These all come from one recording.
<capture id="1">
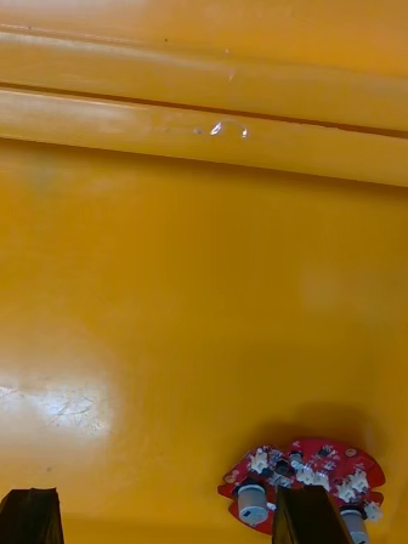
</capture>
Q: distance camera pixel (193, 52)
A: 14.5 cm.
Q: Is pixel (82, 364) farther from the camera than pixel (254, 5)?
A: Yes.
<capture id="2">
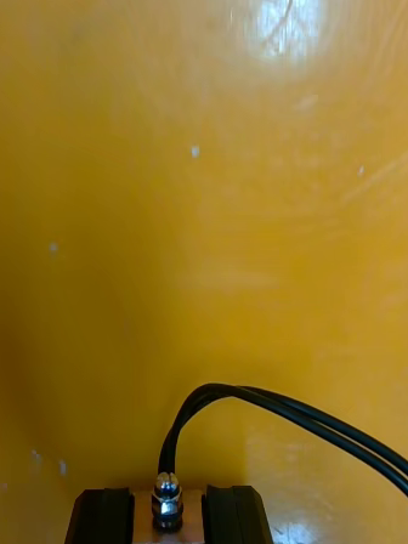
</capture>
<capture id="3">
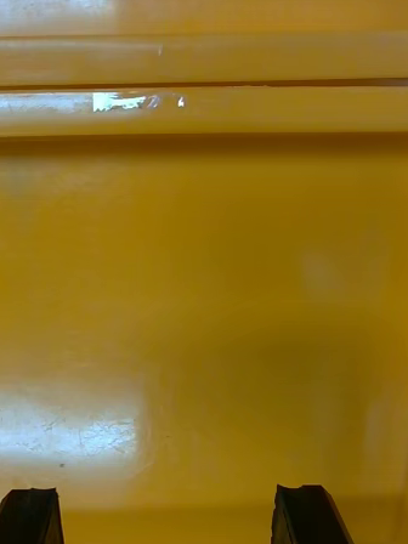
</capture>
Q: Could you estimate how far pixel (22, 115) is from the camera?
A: 16.1 cm.
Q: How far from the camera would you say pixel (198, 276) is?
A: 25.3 cm.
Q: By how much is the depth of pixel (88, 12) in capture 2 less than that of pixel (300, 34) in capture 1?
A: 12.7 cm.
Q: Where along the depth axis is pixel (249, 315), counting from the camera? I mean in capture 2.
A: 9.4 cm.
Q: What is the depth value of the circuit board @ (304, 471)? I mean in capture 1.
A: 26.4 cm.
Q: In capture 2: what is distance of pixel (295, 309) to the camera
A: 9.5 cm.
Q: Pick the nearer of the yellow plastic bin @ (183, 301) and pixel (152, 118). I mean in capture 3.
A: Pixel (152, 118).
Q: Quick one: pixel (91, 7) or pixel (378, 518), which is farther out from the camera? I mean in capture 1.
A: Pixel (378, 518).
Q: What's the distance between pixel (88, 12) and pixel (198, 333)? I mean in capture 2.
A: 5.9 cm.
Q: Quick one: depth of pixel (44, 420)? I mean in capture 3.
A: 27.1 cm.
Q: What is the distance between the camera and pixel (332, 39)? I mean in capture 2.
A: 8.2 cm.
